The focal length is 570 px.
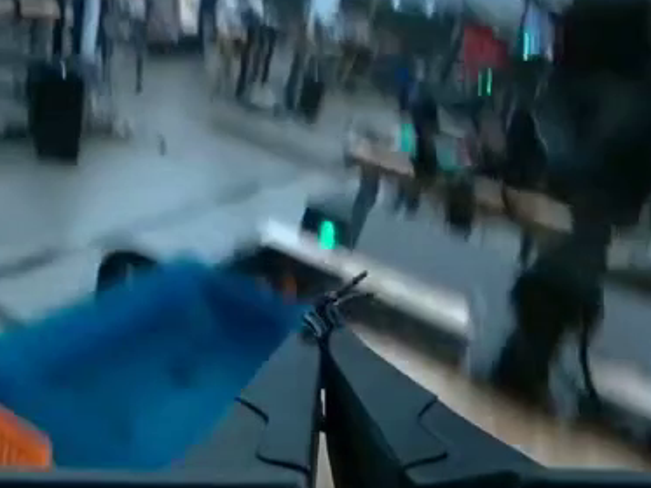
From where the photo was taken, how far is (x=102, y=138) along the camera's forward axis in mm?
4056

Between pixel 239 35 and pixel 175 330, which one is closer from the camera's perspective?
pixel 175 330

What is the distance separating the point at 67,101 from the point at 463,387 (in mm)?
3272

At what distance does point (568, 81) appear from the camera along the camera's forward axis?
0.990 ft

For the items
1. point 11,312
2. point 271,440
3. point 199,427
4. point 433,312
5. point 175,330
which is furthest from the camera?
point 11,312

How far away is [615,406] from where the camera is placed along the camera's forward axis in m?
0.653

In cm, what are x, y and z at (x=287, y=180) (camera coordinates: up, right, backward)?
(47.9, -30.1, -428.3)

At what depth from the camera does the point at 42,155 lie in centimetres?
334.6

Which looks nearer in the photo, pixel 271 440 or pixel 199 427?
pixel 271 440

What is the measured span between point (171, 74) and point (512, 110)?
6.011 m

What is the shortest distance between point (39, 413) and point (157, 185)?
3252mm

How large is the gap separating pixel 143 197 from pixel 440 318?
9.115 feet

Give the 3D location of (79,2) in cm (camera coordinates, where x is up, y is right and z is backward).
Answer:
(170.6, -173.7, -386.5)

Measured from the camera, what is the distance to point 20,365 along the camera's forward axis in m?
0.415

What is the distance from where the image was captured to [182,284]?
0.579 m

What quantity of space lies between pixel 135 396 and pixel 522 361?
0.417 metres

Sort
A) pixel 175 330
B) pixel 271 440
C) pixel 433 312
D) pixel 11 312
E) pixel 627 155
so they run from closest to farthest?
pixel 271 440 < pixel 627 155 < pixel 175 330 < pixel 433 312 < pixel 11 312

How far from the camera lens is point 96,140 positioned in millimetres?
3989

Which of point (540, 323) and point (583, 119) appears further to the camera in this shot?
point (540, 323)

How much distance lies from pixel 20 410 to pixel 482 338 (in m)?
0.515

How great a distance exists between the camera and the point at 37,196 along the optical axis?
2.861m

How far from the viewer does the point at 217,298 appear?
571 millimetres

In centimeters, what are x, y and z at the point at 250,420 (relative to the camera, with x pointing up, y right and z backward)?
(-2.1, -0.9, -6.6)
